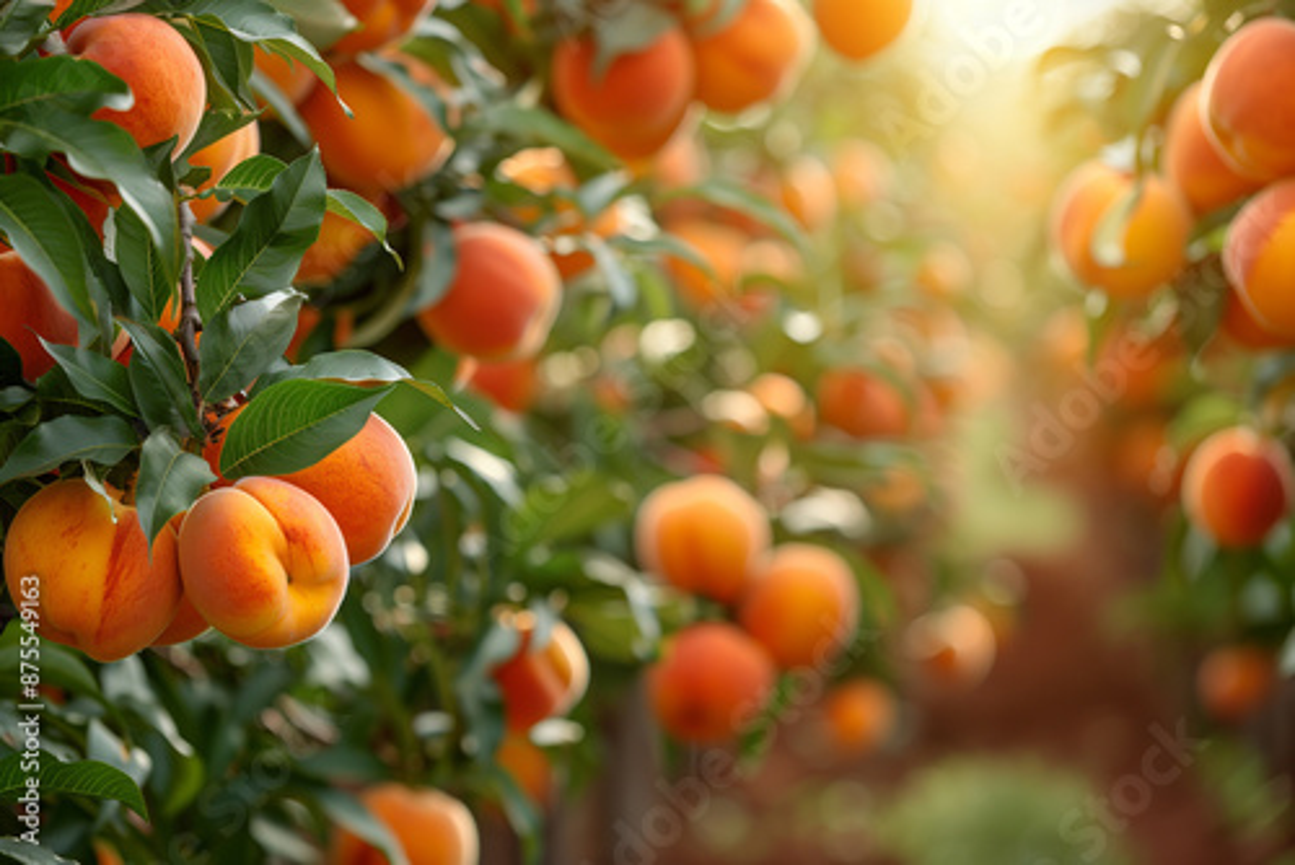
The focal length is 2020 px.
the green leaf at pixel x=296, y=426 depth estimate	33.7 in
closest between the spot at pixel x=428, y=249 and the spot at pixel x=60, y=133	The spot at pixel x=60, y=133
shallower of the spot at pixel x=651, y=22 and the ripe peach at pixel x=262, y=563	The ripe peach at pixel x=262, y=563
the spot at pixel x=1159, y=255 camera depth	49.2 in
